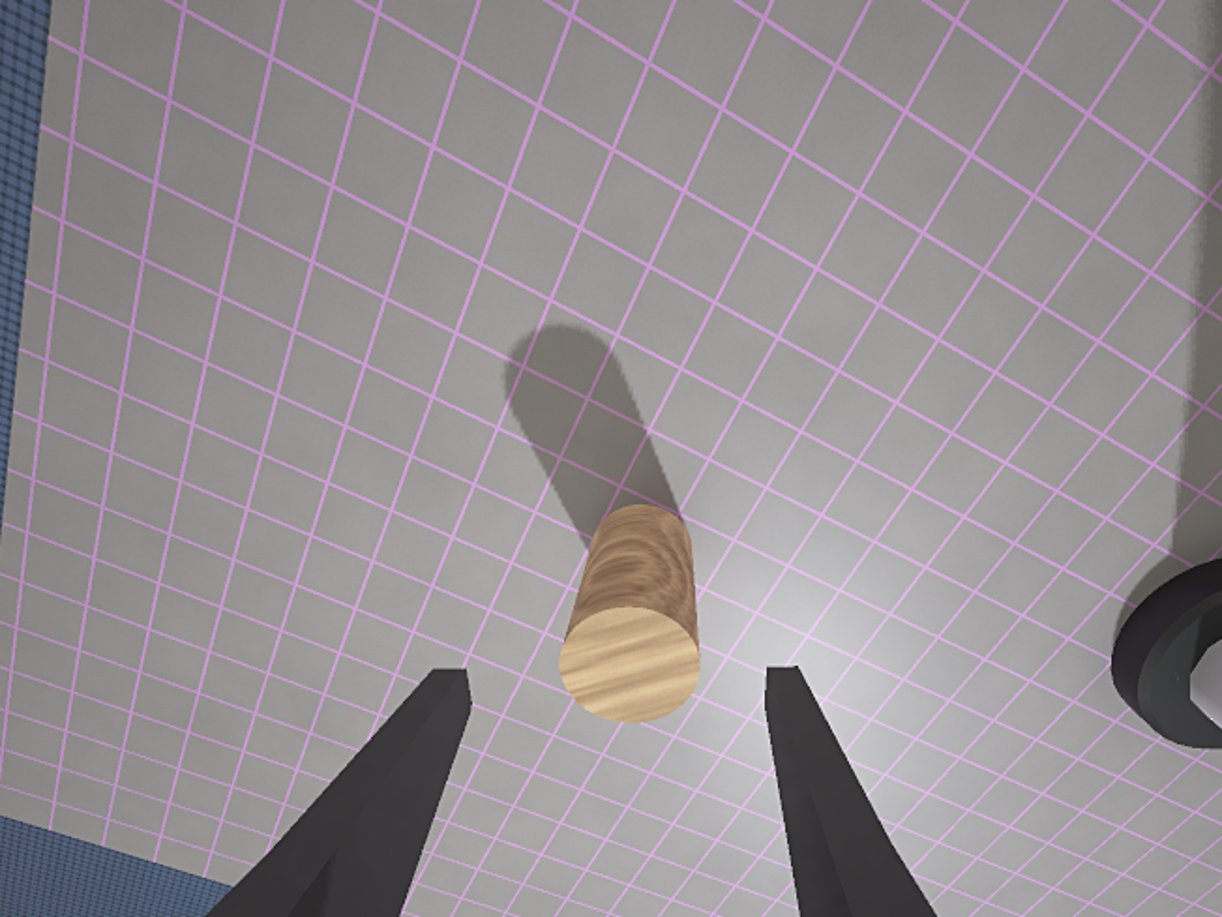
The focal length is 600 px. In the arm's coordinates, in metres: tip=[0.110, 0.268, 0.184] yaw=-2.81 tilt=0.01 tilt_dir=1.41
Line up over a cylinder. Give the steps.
Cylinder: at (634, 619)
Going straight down, the gripper lands at: (649, 440)
Gap right in the picture ~ -0.001 m
Gap up in the picture ~ -0.031 m
Picture right, in the arm's axes = (cos(yaw), sin(yaw)) = (cos(-2.81), sin(-2.81)) = (-0.946, -0.326)
Picture up, in the arm's axes = (-sin(yaw), cos(yaw)) = (0.326, -0.946)
Move = gap right * picture right + gap up * picture up = -0.001 * (-0.946, -0.326) + (-0.031) * (0.326, -0.946) = (-0.009, 0.030) m
Goal = tip + move = (0.110, 0.268) + (-0.009, 0.030) = (0.101, 0.298) m
Length of the move = sqrt((-0.009)**2 + 0.030**2) = 0.031 m
Lined up before moving (within 0.02 m)? 0.031 >= 0.02, so no
